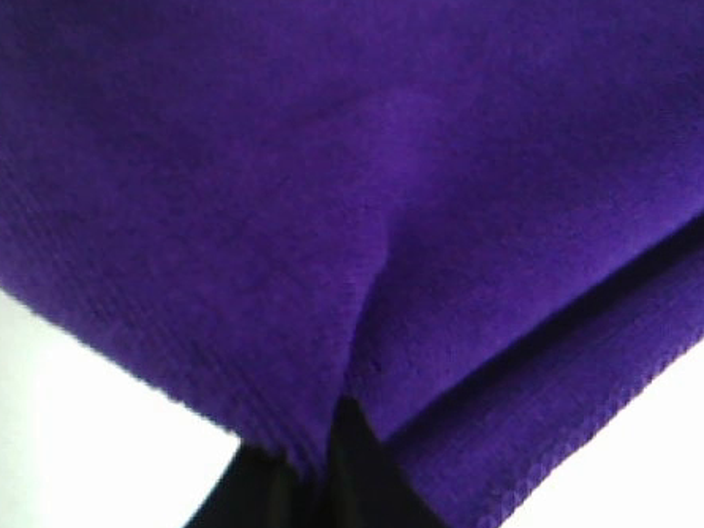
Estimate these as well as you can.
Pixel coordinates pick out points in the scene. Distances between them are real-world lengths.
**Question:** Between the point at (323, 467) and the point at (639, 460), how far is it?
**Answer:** around 215 mm

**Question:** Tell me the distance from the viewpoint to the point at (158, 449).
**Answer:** around 204 mm

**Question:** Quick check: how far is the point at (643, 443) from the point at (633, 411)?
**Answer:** around 13 mm

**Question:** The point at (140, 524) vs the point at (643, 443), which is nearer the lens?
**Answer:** the point at (140, 524)

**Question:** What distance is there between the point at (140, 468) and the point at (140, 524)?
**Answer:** around 15 mm

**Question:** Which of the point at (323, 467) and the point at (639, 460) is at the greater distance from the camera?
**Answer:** the point at (639, 460)

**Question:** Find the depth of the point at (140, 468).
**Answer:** around 203 mm

